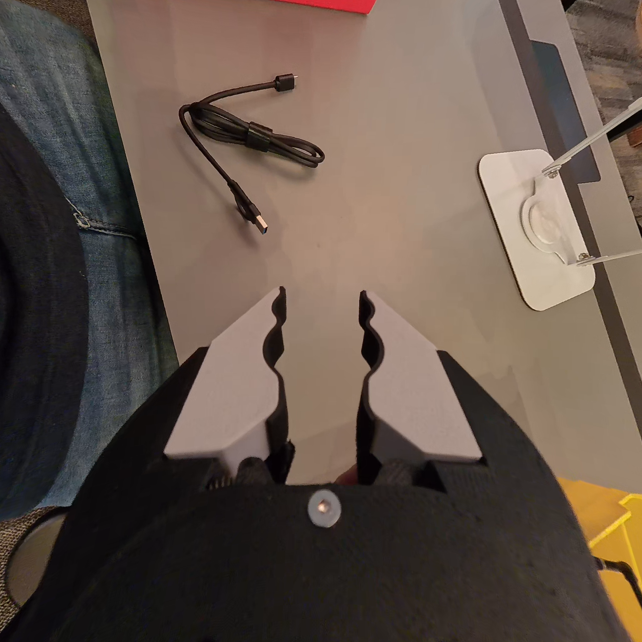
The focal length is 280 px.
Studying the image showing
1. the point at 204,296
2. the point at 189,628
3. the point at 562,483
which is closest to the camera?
the point at 189,628

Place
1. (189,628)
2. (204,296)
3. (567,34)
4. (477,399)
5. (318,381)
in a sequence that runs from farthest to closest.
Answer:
(567,34), (318,381), (204,296), (477,399), (189,628)

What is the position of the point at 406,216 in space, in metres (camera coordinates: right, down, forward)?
(0.101, -0.123, 0.324)

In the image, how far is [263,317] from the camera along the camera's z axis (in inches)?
4.28

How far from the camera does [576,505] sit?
25.0cm

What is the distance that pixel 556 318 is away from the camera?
1.263 feet

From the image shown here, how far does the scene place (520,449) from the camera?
64 mm

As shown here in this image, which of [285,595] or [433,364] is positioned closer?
[285,595]

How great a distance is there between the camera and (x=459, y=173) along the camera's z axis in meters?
0.361

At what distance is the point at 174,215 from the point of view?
24.1 centimetres

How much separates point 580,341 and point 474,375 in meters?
0.209

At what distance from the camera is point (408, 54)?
1.178 feet

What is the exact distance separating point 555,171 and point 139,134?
0.514 m

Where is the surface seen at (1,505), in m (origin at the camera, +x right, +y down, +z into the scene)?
(-0.257, 0.148, 0.224)

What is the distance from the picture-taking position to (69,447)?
23.3 centimetres

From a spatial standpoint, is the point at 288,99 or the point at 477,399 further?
the point at 288,99

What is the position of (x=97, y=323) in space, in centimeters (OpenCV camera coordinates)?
(-19.7, 0.2, 24.4)

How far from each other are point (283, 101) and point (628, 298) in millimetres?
599

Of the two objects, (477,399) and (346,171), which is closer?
(477,399)

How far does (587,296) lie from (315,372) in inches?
17.46

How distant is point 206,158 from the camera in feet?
0.839

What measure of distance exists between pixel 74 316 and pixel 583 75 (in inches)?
33.77

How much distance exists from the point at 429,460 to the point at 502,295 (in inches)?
14.48
